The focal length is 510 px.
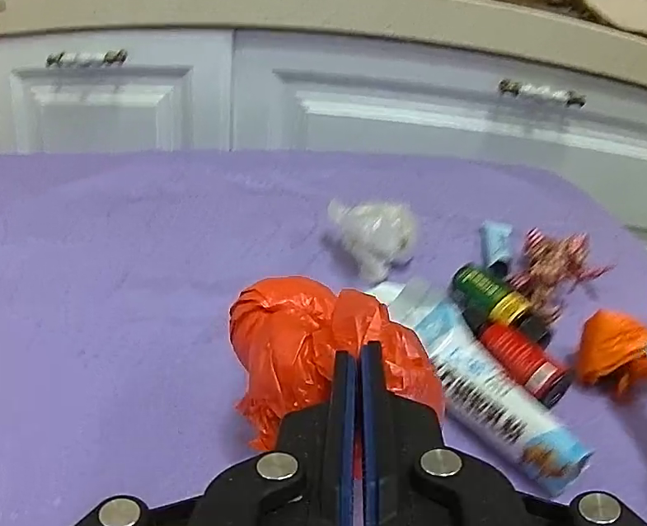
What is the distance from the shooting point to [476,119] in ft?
2.025

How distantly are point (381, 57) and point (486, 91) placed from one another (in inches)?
5.55

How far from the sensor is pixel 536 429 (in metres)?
0.187

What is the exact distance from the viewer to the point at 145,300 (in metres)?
0.288

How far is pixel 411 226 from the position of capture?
33.9cm

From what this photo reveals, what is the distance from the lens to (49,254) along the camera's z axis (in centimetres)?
31.8

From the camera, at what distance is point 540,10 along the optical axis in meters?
0.560

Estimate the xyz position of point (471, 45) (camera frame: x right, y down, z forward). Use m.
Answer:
(0.176, -0.260, 0.547)

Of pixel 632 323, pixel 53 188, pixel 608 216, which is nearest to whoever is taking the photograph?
pixel 632 323

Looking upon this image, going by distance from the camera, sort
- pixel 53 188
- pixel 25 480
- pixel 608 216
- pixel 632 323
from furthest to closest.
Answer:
pixel 608 216 > pixel 53 188 > pixel 632 323 > pixel 25 480

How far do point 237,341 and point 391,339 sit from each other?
5.0 centimetres

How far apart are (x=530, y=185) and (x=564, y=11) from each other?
1.000 ft

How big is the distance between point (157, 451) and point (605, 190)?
691mm

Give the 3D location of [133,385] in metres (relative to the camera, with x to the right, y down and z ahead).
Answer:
(-0.093, 0.060, 0.230)

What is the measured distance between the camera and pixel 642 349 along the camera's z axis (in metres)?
0.223

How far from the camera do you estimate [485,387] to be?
0.212 m

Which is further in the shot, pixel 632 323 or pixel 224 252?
pixel 224 252

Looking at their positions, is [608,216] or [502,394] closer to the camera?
[502,394]

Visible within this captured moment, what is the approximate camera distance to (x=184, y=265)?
1.060 feet

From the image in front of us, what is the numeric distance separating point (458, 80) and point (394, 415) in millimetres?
571

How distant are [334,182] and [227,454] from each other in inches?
11.69

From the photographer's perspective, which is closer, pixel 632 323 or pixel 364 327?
pixel 364 327

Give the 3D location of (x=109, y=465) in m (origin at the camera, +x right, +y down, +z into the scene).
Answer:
(-0.092, 0.087, 0.190)
